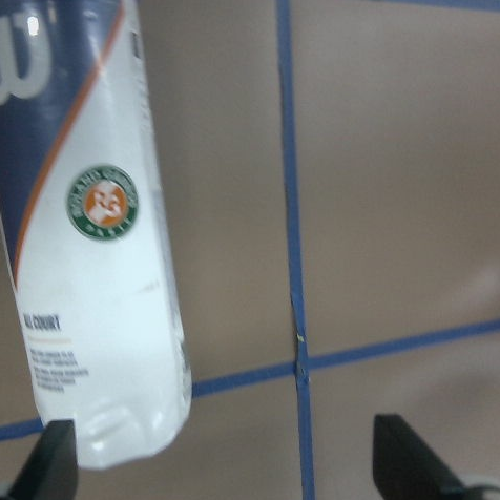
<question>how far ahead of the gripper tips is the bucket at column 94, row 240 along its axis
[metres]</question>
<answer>About 0.037 m.</answer>
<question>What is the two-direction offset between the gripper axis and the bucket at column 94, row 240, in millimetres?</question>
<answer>Shift 48 mm left and 59 mm up.</answer>
